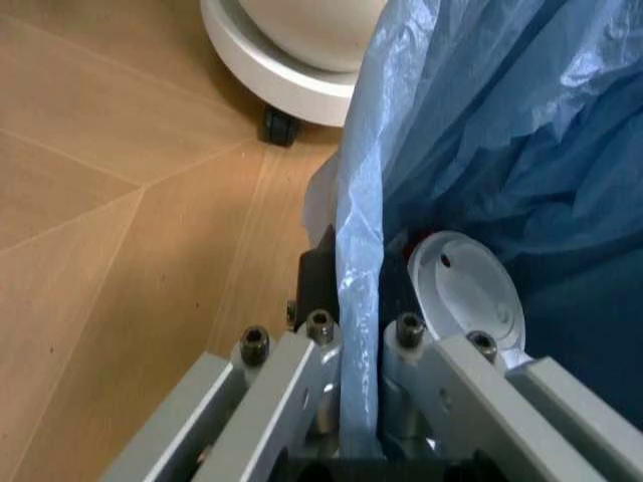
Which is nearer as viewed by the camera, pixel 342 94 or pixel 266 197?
pixel 342 94

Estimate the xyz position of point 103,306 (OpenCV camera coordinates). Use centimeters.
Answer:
(-24.8, 5.6, 37.4)

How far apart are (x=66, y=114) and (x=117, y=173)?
0.323 ft

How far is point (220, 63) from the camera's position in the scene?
0.514 meters

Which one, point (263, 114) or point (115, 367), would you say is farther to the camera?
point (263, 114)

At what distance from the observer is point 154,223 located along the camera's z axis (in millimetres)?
415

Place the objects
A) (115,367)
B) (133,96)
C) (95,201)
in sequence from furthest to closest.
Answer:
1. (133,96)
2. (95,201)
3. (115,367)

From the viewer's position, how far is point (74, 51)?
47.1cm

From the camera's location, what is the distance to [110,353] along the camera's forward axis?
360 mm

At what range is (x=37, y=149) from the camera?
1.365ft

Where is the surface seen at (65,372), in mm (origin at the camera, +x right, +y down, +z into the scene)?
(-272, 105, 347)

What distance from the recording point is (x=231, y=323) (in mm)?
392

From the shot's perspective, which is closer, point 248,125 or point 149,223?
point 149,223

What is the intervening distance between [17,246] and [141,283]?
142 millimetres

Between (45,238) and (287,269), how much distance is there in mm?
289

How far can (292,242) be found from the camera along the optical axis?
1.417 feet

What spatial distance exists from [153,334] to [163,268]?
0.061 m

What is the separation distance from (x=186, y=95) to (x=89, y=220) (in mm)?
186

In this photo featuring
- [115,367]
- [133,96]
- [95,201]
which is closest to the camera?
[115,367]

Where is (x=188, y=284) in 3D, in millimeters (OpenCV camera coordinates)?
(-159, 39, 398)

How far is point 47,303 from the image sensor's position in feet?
1.194

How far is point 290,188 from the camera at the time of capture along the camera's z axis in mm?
460

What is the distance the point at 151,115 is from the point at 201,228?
15.4 cm
